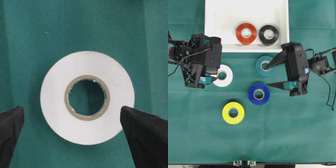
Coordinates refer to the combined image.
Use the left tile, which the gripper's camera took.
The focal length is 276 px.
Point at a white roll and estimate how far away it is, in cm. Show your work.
Position in the image: (55, 97)
Opposite edges: (64, 139), (107, 56)
Size in the image = sqrt((107 - 64)**2 + (139 - 56)**2) = 93 px
Physical size ~ 7.6 cm
Distance from the camera = focal length * physical size / size in the image = 276 * 7.6 / 93 = 22.6 cm
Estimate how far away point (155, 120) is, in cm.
12.9
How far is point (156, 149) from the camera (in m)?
0.11
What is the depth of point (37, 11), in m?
0.24
